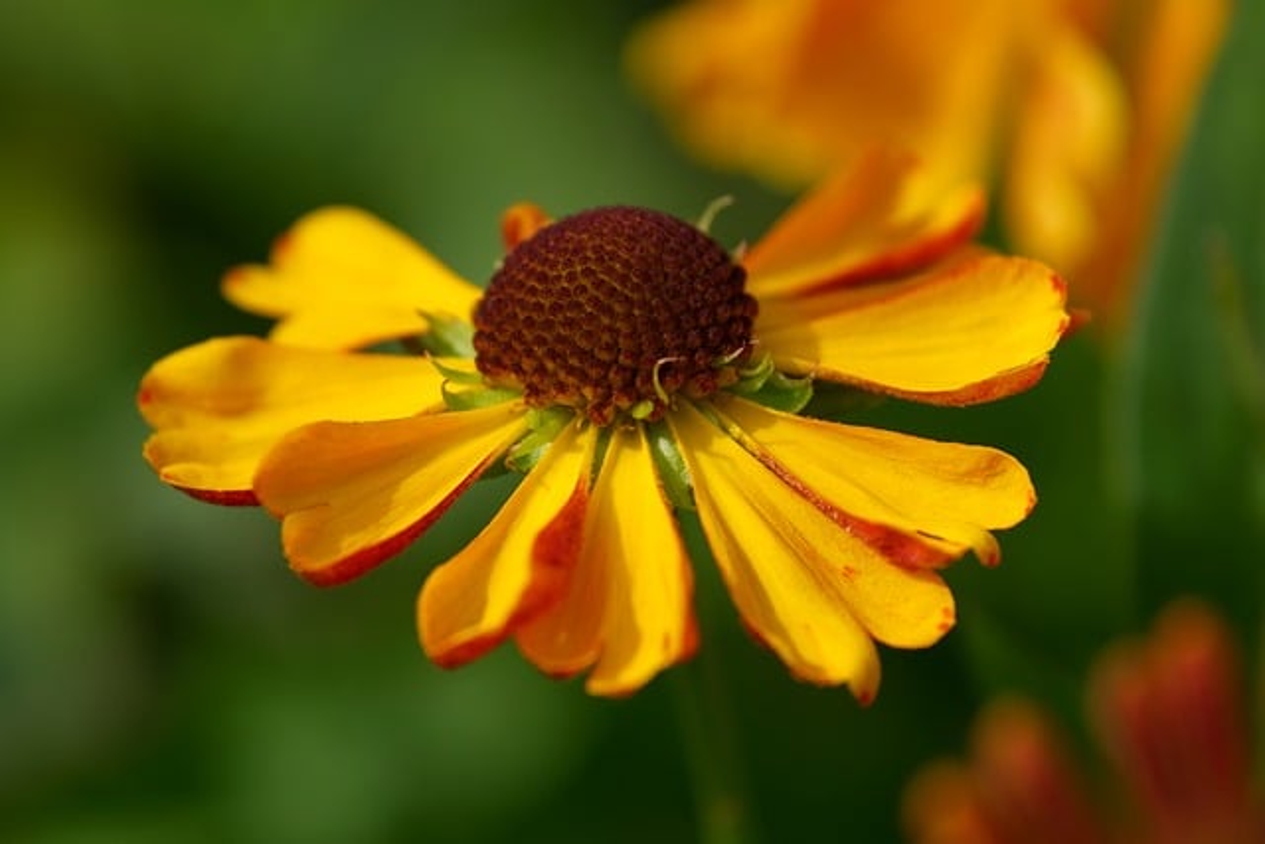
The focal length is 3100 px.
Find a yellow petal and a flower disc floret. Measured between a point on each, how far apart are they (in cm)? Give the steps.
Yellow petal: at (892, 477), depth ≈ 18.1 cm
Flower disc floret: at (615, 315), depth ≈ 19.3 cm
Gap across the image ≈ 1.9 cm
Depth gap = 19.3 - 18.1 = 1.2 cm
Total distance = √(gap across the image² + depth gap²) = √(1.9² + 1.2²) = 2.2 cm
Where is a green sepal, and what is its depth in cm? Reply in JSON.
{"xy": [671, 465], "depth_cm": 18.8}
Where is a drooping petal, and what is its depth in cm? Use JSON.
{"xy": [926, 331], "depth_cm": 19.4}
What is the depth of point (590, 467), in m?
0.186
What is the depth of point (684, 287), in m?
0.192
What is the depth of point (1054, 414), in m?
0.254
